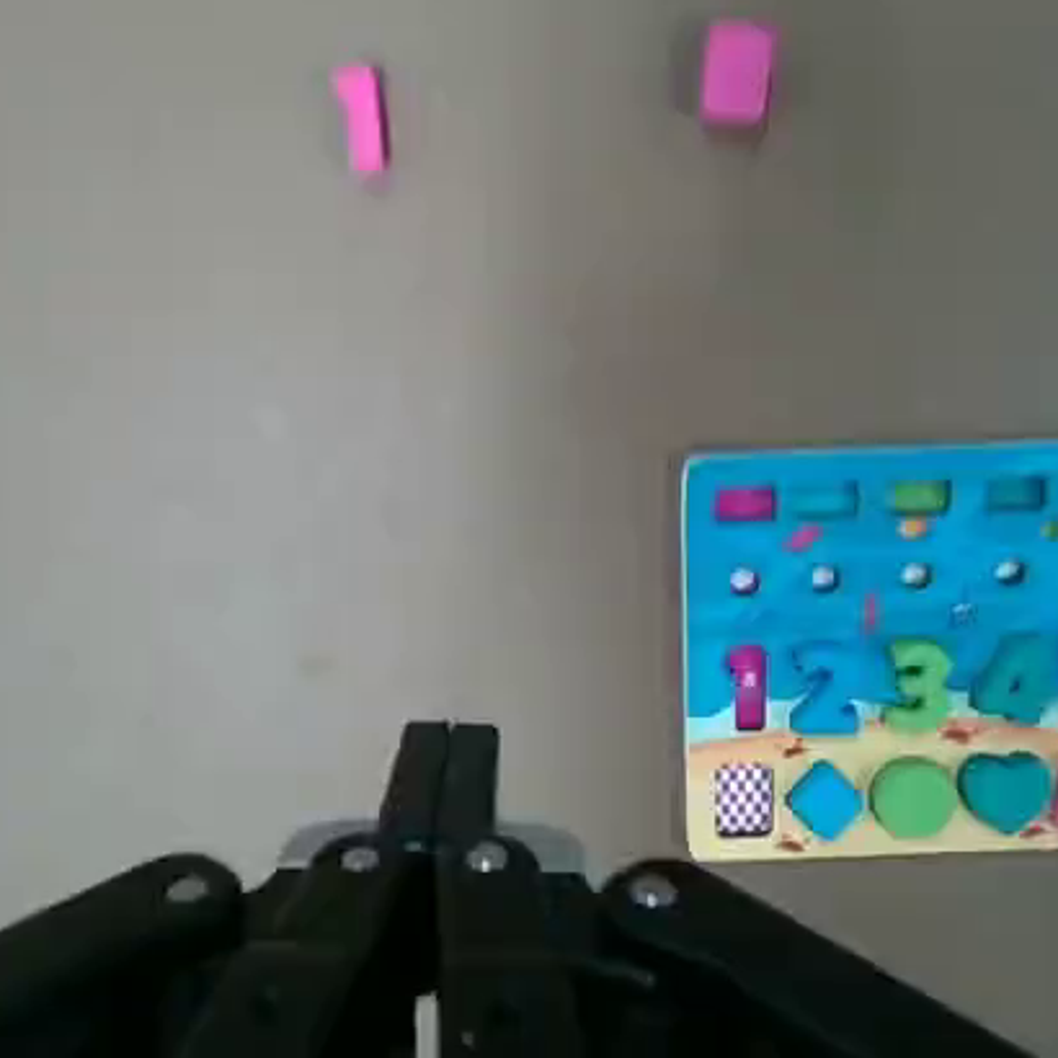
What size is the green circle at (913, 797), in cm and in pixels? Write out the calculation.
Actual size ≈ 3.6 cm
Edge pixels: (870, 797), (956, 797)
Size in pixels = 956 - 870 = 86 px
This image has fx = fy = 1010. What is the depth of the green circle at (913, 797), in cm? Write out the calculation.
Depth = focal length * actual size / size in pixels = 1010 * 3.6 / 86 = 42.3 cm
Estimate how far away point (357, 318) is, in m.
0.399
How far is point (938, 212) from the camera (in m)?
0.388
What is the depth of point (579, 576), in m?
0.415
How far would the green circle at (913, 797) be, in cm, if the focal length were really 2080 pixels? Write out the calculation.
Depth = focal length * actual size / size in pixels = 2080 * 3.6 / 86 = 87.1 cm
